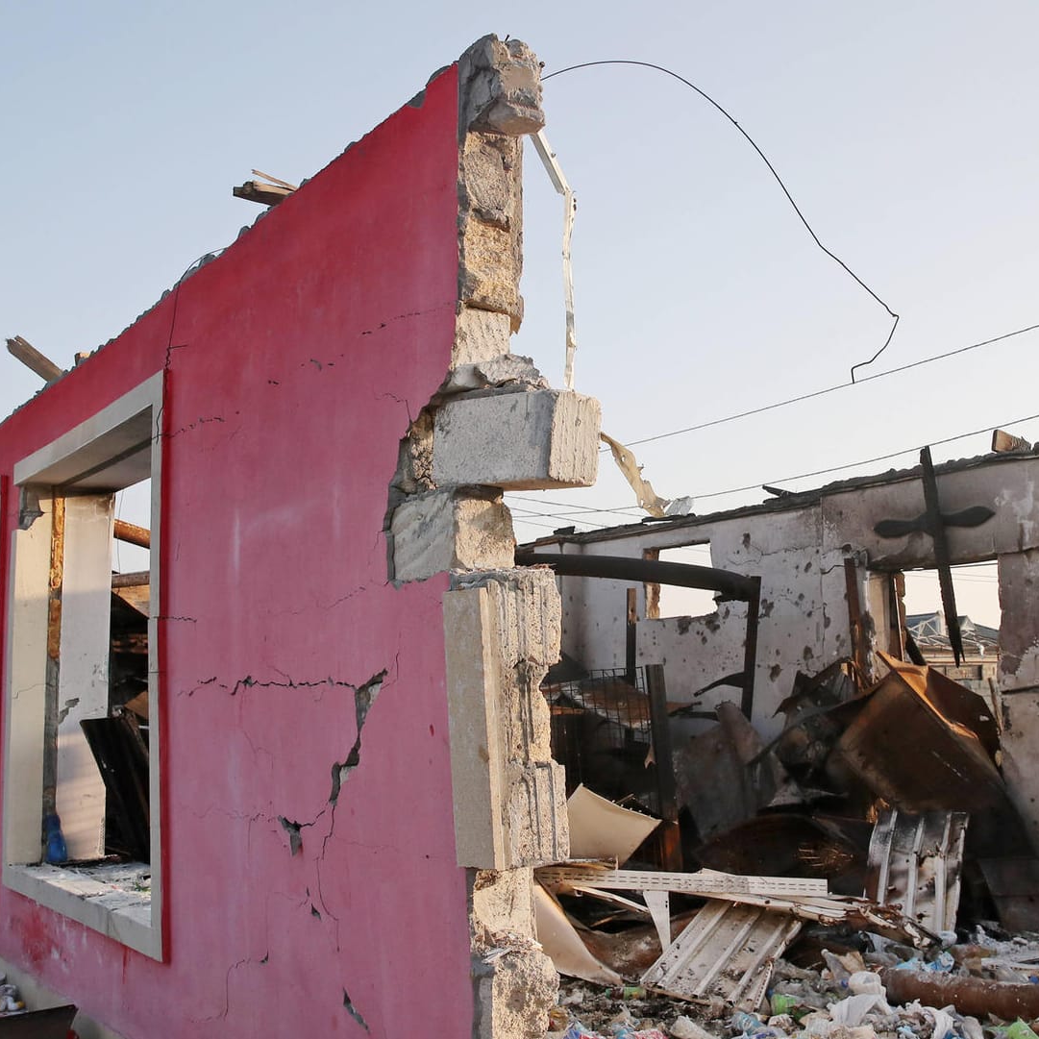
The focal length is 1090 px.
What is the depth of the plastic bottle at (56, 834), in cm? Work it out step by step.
Edge pixels: (56, 811), (55, 865)
True span ≈ 27.8 cm
Span in pixels = √((56 - 55)² + (865 - 811)²) = 54 px
Distance from the camera = focal length · true span / span in pixels = 1090 · 27.8 / 54 = 561.1 cm
